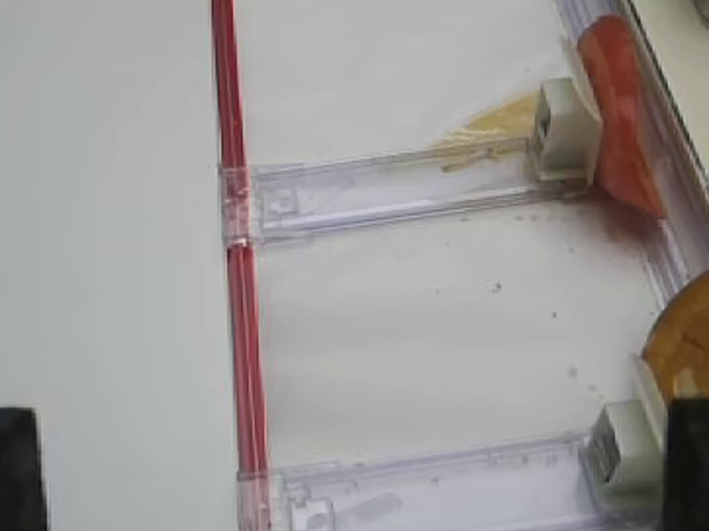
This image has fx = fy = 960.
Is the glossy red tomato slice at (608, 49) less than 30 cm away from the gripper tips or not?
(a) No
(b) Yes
(b) Yes
